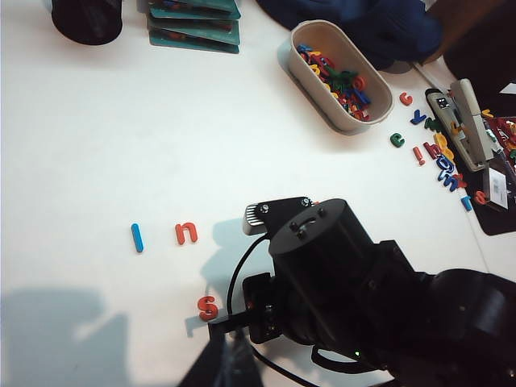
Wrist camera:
In the photo, the thin blue bar-shaped magnet located at <135, 229> is found to the left of the gripper.
Depth-wise, along the approach, the thin blue bar-shaped magnet located at <135, 229> lies in front of the fingers by 26.4 cm.
